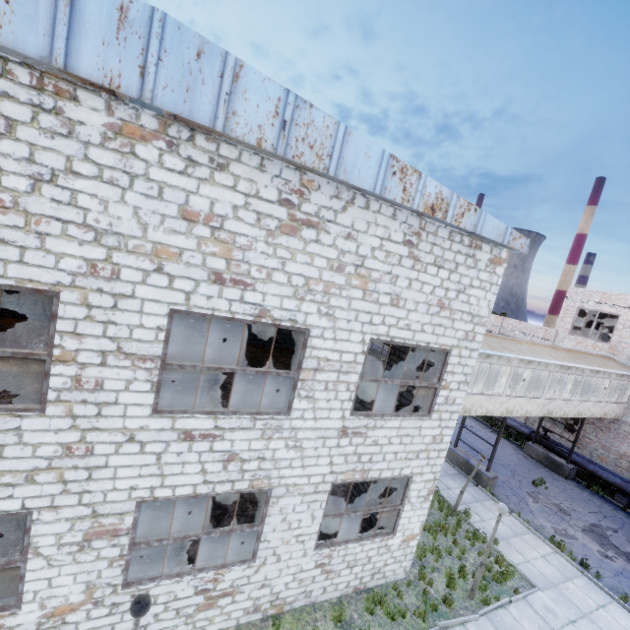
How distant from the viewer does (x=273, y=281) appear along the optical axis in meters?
6.41

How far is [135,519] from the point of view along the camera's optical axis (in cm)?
641

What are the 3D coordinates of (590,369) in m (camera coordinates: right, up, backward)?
(15.29, -3.04, -17.50)

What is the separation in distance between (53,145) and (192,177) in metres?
1.91

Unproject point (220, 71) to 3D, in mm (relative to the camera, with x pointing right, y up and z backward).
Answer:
(-1490, 3861, -4992)

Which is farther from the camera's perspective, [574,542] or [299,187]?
[574,542]

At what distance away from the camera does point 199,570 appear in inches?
287

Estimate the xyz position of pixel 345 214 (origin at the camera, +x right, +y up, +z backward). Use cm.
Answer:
(64, 215, -671)

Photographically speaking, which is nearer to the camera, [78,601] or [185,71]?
[185,71]

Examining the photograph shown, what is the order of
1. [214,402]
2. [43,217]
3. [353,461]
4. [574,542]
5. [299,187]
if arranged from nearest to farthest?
[43,217] < [299,187] < [353,461] < [214,402] < [574,542]

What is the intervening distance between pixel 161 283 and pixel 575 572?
18.3 meters

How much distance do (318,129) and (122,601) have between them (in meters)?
10.4

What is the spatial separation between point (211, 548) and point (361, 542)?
4.51 m

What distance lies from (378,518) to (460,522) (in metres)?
4.57

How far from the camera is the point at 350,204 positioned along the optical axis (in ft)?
22.0

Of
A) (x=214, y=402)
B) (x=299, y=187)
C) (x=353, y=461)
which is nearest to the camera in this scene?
(x=299, y=187)

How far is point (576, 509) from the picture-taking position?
17.0m

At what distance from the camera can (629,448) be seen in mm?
20109

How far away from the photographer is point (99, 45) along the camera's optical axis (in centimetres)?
436

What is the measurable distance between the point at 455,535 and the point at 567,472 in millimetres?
12735

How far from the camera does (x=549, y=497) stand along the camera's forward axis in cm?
1752

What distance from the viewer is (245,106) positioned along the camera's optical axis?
5242mm

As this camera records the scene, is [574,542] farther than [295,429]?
Yes
